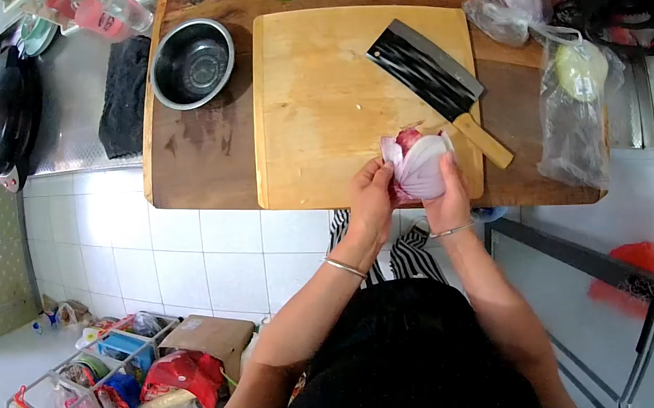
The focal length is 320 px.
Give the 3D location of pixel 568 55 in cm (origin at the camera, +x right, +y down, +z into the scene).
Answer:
(44.0, -26.4, 41.4)

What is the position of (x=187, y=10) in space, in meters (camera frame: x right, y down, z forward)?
(-0.285, -0.385, 0.518)

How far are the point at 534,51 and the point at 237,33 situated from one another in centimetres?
57.5

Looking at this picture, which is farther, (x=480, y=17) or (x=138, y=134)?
(x=138, y=134)

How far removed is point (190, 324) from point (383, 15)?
55.32 inches

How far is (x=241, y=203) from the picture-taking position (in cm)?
54.8

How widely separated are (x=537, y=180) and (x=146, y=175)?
754mm

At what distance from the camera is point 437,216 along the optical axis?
0.416 m

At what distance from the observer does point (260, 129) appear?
0.509m

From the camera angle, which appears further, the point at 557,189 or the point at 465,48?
the point at 557,189

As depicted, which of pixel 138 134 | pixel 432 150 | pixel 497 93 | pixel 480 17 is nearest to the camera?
pixel 432 150

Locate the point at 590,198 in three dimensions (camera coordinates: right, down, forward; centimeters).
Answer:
(55.3, -0.3, 50.9)

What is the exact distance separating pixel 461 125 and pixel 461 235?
0.192 meters

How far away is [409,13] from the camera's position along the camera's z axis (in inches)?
18.35

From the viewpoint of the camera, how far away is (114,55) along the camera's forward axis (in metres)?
0.563

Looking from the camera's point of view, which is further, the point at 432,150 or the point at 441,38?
the point at 441,38

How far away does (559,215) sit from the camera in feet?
3.203

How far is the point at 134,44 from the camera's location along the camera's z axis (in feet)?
1.787

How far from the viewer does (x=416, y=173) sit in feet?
1.269

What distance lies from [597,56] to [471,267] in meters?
0.476

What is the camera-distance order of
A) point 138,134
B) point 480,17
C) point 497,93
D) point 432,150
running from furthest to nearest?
point 138,134 → point 497,93 → point 480,17 → point 432,150

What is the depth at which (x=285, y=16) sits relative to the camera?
0.473 meters

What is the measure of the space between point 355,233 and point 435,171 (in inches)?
5.09
